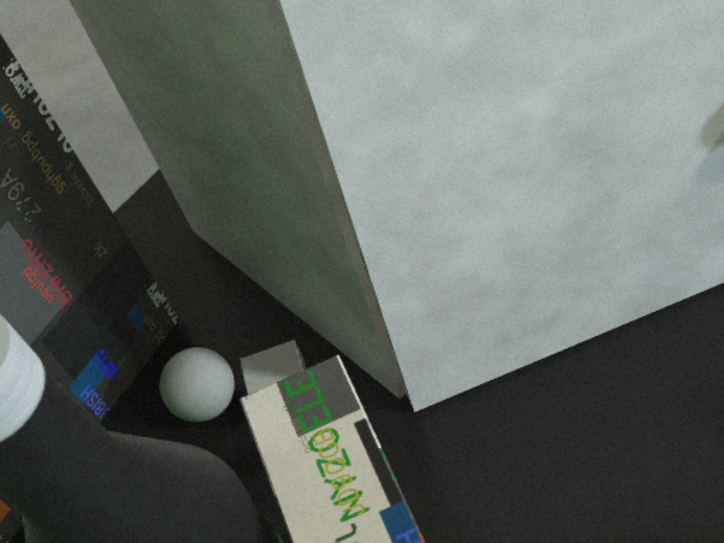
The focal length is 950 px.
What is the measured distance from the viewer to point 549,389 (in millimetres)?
517

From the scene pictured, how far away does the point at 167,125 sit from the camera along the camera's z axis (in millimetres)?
516

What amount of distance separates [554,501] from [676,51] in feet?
0.736

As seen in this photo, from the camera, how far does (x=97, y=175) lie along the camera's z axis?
1640 millimetres

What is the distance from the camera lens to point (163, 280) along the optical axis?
625 mm

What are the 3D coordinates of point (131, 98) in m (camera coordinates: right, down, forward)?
(-0.132, -0.098, 0.537)

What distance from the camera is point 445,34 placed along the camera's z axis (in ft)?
1.127

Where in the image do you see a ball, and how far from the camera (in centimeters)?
(197, 384), 52.0 centimeters

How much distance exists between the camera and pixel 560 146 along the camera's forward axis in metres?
0.407

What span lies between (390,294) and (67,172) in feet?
0.593

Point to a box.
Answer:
[349, 519]

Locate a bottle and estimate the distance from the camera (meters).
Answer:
[106,506], 0.254 meters

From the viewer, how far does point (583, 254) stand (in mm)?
469

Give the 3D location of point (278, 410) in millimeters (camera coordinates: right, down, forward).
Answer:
(-29, 47, 321)

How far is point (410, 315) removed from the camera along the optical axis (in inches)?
17.99
